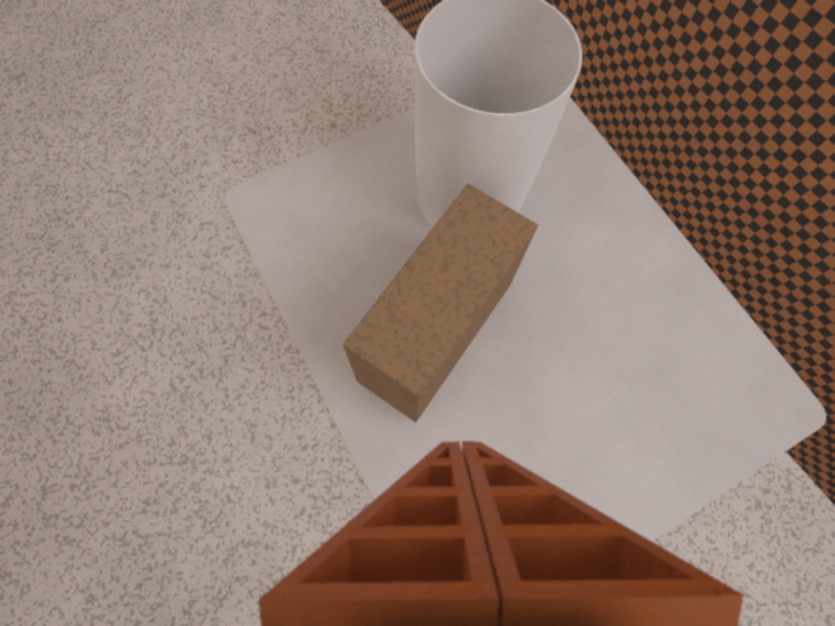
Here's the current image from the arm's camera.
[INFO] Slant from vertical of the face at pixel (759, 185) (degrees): 0
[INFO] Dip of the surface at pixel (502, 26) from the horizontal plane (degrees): 89
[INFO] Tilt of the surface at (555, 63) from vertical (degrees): 1
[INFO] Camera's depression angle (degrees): 70
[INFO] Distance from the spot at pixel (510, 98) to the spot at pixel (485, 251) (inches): 6
